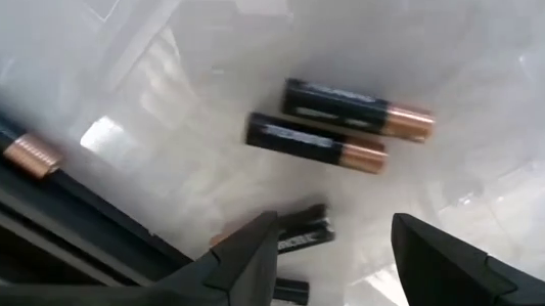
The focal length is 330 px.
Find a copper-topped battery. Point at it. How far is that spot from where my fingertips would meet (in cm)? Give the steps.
Where the fingertips would meet: at (327, 229), depth ~ 11.0 cm
Copper-topped battery: at (319, 102), depth ~ 9.1 cm
Ahead = object depth - fingertip depth = 9.1 - 11.0 = -1.9 cm
Right of the fingertips ~ -0.4 cm
Down from the fingertips ~ -3.8 cm
Straight-line distance = sqrt(ahead**2 + right**2 + down**2) = sqrt((-1.9)**2 + (-0.4)**2 + (-3.8)**2) = 4.3 cm
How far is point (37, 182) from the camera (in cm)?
11.7
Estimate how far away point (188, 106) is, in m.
0.105
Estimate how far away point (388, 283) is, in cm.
15.0
